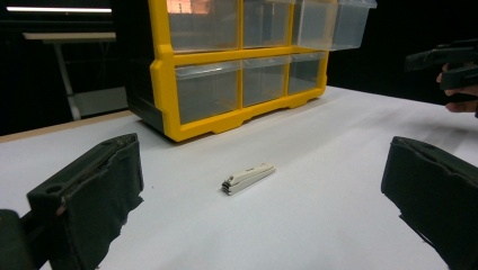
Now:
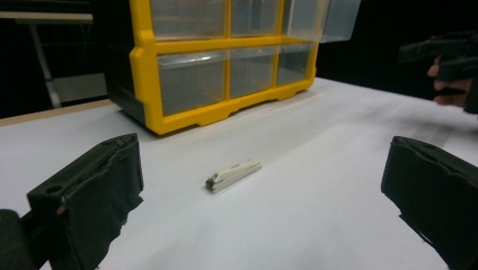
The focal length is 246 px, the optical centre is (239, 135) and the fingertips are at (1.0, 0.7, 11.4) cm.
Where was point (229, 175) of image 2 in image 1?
[244, 178]
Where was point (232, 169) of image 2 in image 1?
[247, 172]
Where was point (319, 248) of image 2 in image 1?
[328, 250]
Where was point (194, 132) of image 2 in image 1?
[210, 139]
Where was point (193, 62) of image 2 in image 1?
[208, 72]
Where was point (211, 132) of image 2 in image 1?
[226, 139]
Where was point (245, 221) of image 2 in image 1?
[259, 221]
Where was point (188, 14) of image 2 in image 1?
[203, 28]
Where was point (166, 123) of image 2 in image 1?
[183, 130]
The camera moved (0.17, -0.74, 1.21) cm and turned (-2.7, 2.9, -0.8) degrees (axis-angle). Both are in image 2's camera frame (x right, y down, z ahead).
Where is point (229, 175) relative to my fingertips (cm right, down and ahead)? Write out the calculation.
In image 1: (244, 178)
Lens distortion: small, but the point shifts too little to triangulate reliably
Depth by eye ≈ 24.2 cm
Right of the camera = (x - centre x) · depth / focal length = (229 - 239) · 24.2 / 246 = -1.0 cm
Down from the camera = (y - centre y) · depth / focal length = (175 - 135) · 24.2 / 246 = 3.9 cm
From the fingertips = (right, down, depth) - fingertips = (-1.0, 3.9, 24.2) - (1.0, 0.7, 11.4) = (-2.0, 3.2, 12.8) cm
Is that point where the fingertips would close? no
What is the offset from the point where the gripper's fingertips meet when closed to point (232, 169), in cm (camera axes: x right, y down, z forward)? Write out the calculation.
In image 1: (247, 172)
Lens distortion: small
Without the rotation = (247, 172) rotated by (2.7, -2.9, 0.8) degrees = (234, 160)
Parallax in y = 160 - 169 = -9 px, too small to triangulate
Depth by eye ≈ 24.7 cm
Right of the camera = (x - centre x) · depth / focal length = (232 - 239) · 24.7 / 246 = -0.7 cm
Down from the camera = (y - centre y) · depth / focal length = (169 - 135) · 24.7 / 246 = 3.4 cm
From the fingertips = (right, down, depth) - fingertips = (-0.7, 3.4, 24.7) - (1.0, 0.7, 11.4) = (-1.7, 2.7, 13.3) cm
Is that point where the fingertips would close? no
